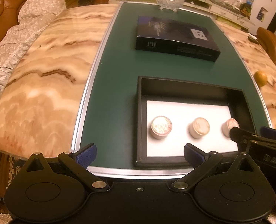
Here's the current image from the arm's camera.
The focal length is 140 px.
Is the camera closer to the surface at x=154, y=49 than to the surface at x=255, y=131?

No.

Looking at this photo, is the surface at x=166, y=174 farther from the camera than the marble table located at x=40, y=81?

No.

Which of the green mat located at x=114, y=96 and the surface at x=200, y=170 is at the front, depth-wise? Use a full sentence.

Of the green mat located at x=114, y=96 and the surface at x=200, y=170, the camera is closer to the surface at x=200, y=170.

The surface at x=135, y=45 is less than 54 centimetres from camera, true?

Yes.

Given 100 centimetres, is the surface at x=65, y=21 nearer the camera than that?

Yes.

